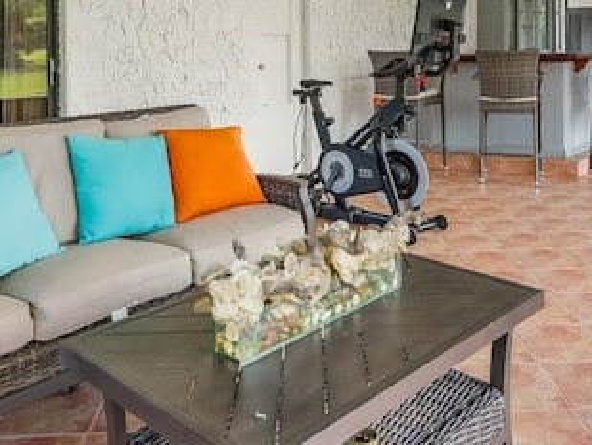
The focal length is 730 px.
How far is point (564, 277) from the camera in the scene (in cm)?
372

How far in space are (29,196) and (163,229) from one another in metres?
0.57

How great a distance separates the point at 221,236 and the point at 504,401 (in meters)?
1.32

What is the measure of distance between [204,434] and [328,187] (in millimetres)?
3613

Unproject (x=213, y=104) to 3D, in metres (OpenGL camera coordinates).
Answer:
(-0.59, 0.86, -5.28)

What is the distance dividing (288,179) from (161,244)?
0.78 meters

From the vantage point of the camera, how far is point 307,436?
1399mm

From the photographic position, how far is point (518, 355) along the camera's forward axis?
2852 millimetres

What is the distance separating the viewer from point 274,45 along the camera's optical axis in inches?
232

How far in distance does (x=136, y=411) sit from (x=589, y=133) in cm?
612

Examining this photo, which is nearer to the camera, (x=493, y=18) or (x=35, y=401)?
(x=35, y=401)

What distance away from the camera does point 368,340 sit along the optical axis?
5.88 feet

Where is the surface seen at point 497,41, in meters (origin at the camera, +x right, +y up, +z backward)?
(2.20, 1.98, -7.72)

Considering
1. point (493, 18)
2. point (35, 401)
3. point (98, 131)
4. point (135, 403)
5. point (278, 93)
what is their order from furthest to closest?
point (493, 18)
point (278, 93)
point (98, 131)
point (35, 401)
point (135, 403)

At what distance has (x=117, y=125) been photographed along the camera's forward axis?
323cm

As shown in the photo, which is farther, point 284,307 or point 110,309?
point 110,309

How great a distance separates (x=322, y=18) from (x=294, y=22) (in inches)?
11.2

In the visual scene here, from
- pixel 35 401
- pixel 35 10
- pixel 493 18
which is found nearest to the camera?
pixel 35 401

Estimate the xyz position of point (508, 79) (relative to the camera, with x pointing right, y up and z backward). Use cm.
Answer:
(173, 116, -577)

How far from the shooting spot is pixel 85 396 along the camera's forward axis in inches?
106

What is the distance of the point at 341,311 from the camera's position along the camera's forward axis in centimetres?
193

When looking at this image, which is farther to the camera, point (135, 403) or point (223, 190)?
point (223, 190)

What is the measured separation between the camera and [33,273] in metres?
2.48
